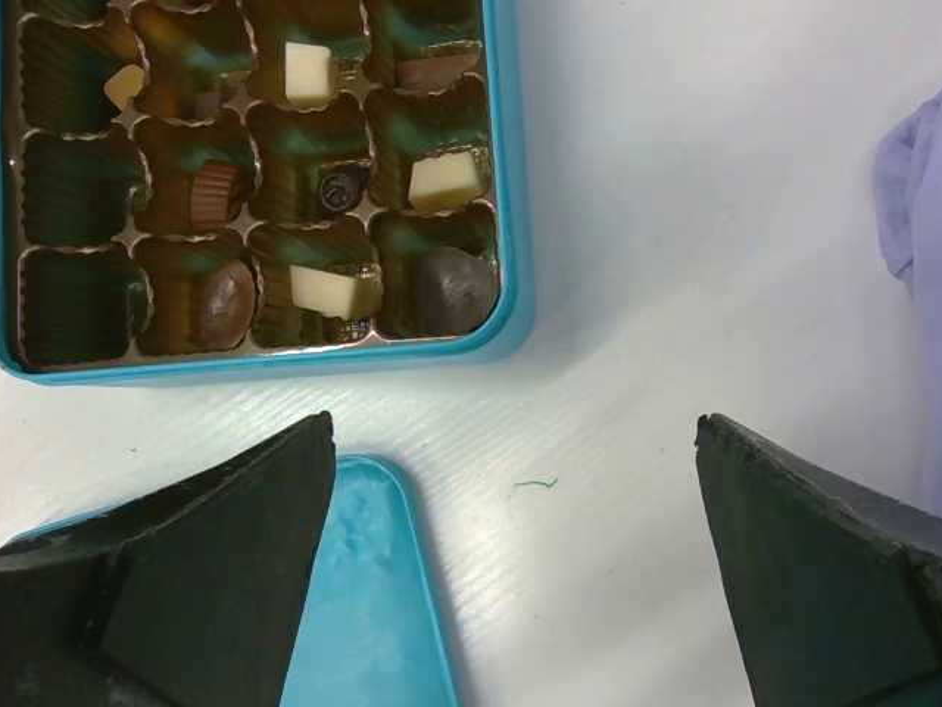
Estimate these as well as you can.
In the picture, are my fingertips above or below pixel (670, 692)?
Above
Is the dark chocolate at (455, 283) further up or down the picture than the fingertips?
Up
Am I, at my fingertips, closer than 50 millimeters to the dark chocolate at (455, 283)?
No
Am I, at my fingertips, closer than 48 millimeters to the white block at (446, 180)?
No
